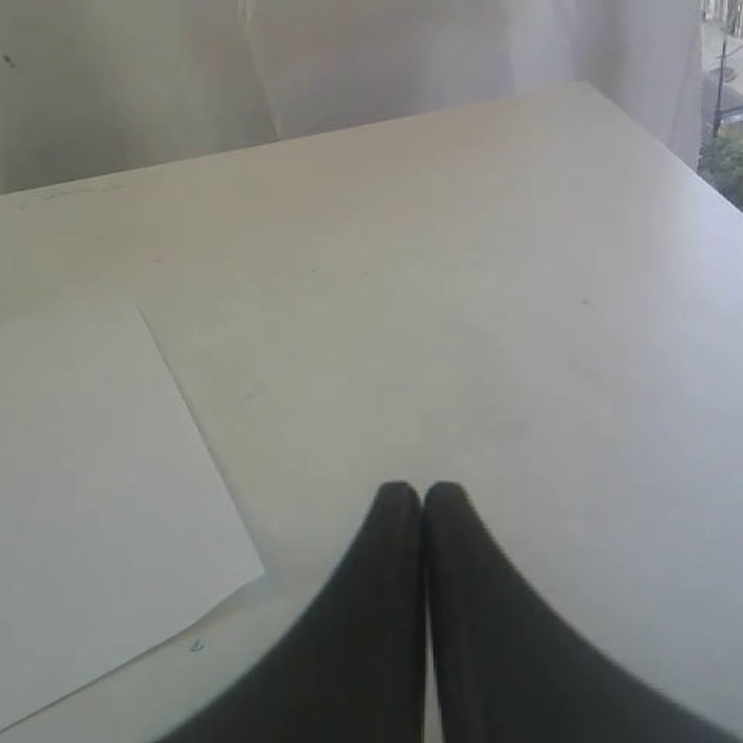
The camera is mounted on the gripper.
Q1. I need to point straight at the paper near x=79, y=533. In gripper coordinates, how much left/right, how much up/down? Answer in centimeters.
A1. 14.2 cm left, 12.3 cm down

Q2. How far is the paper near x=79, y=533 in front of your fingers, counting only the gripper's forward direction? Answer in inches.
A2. 7.3 in

